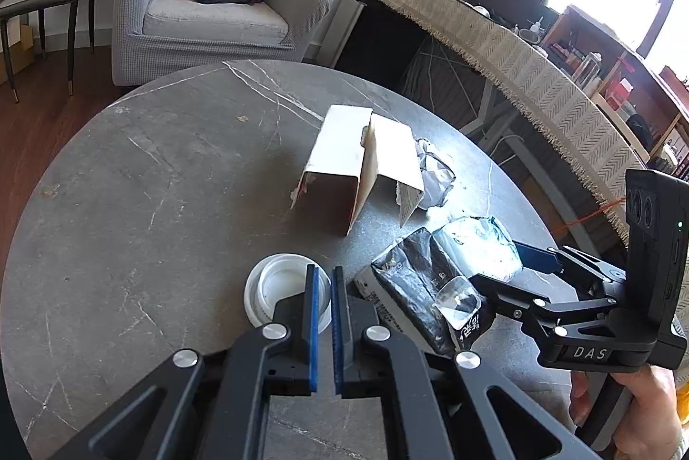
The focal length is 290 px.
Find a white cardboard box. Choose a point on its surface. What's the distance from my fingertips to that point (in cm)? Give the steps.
Where the fingertips would meet: pixel (323, 276), depth ≈ 13.1 cm
White cardboard box: pixel (359, 145), depth ≈ 15.2 cm
Ahead = object depth - fingertip depth = 15.2 - 13.1 = 2.1 cm
Right of the fingertips ≈ 1.9 cm
Down from the fingertips ≈ -6.3 cm
Straight-line distance = sqrt(ahead^2 + right^2 + down^2) = sqrt(2.1^2 + 1.9^2 + (-6.3)^2) = 6.9 cm
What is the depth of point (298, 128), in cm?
21.4
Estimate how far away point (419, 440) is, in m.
0.039
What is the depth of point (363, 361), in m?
0.069
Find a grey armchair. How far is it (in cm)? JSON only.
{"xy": [164, 33], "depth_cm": 66.3}
